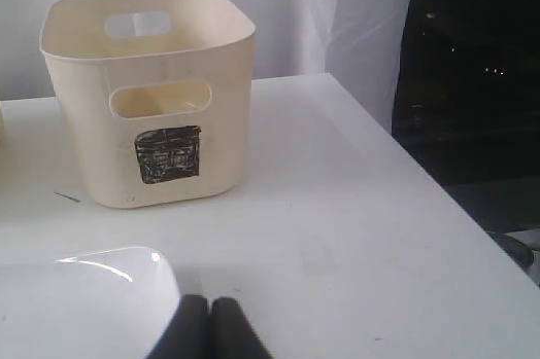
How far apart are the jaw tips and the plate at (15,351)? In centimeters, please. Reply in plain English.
The plate at (15,351) lies roughly 25.5 cm from the fingertips.
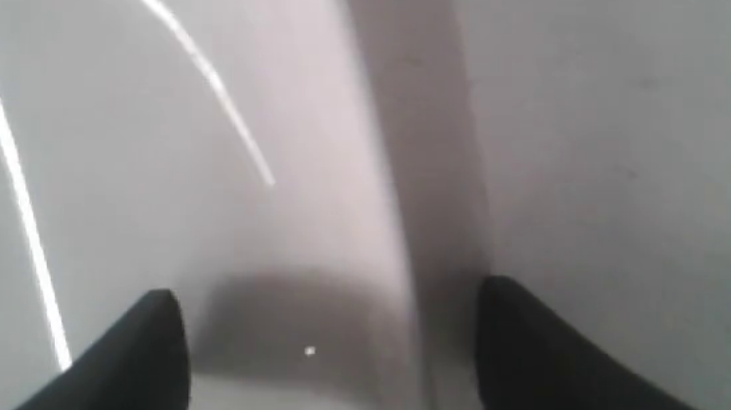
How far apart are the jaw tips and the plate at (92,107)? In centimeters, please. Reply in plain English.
The plate at (92,107) lies roughly 6.2 cm from the fingertips.
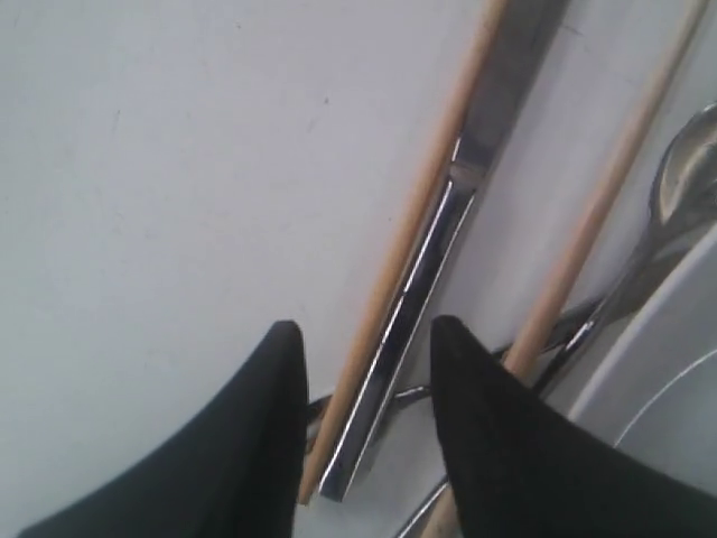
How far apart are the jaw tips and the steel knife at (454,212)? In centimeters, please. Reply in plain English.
The steel knife at (454,212) lies roughly 7.6 cm from the fingertips.
